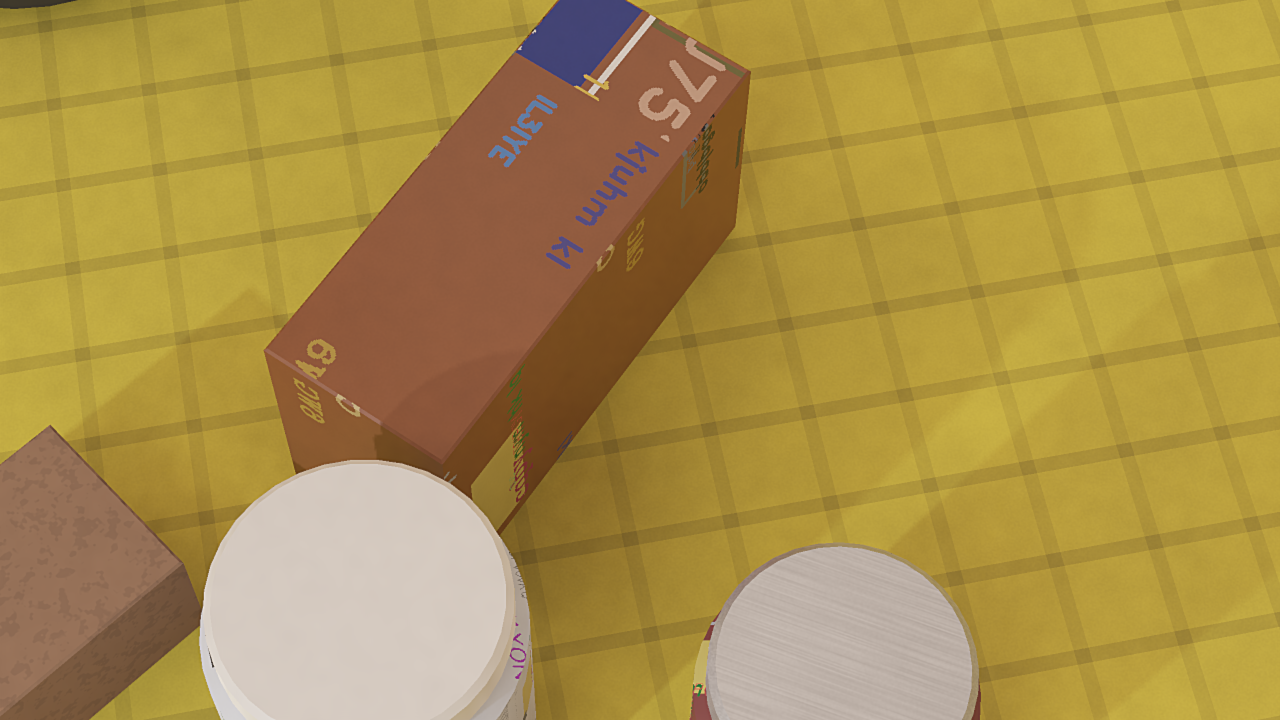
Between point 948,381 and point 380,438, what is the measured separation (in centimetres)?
19.6

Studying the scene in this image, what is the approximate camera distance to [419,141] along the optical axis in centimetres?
82.5

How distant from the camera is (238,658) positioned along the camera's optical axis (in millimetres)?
618

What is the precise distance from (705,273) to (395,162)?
0.108m

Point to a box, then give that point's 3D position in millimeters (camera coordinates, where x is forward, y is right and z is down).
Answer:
(522, 259), at (701, -33, -28)

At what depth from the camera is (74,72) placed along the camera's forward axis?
0.835 metres

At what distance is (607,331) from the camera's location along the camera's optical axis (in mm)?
746

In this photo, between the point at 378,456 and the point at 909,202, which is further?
the point at 909,202

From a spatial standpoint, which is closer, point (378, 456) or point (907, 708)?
point (907, 708)

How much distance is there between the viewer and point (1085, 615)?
0.755m

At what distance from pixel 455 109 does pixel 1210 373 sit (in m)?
0.257

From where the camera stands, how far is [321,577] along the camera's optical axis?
2.061 ft

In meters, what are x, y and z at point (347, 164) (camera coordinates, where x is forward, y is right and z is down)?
(0.821, -0.095, -0.063)

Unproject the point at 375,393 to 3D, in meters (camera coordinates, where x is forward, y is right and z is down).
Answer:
(0.682, -0.071, 0.009)

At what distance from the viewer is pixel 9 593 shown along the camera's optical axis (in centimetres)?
70.3

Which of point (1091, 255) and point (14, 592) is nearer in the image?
point (14, 592)

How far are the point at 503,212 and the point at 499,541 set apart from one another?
0.372 feet

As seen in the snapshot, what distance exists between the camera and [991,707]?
2.434 feet
